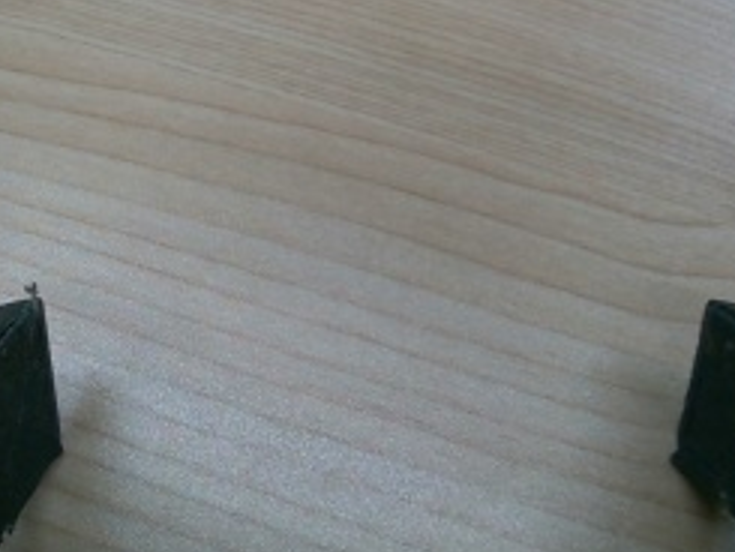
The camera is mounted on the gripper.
[request] Length of the straight line joining the surface at (493, 40) and the surface at (493, 535)? Use mm. A rough figure will do.
[reply] 94 mm
[request] Which one is more in the foreground, the surface at (16, 160) or the surface at (493, 535)?
[reply] the surface at (493, 535)
[request] In terms of distance from the camera, does the surface at (319, 286) exceed the surface at (493, 40)?
[reply] no
[request] depth of the surface at (382, 130) relative to the surface at (43, 370), how much more
Use mm. A rough figure will do.
[reply] 45 mm
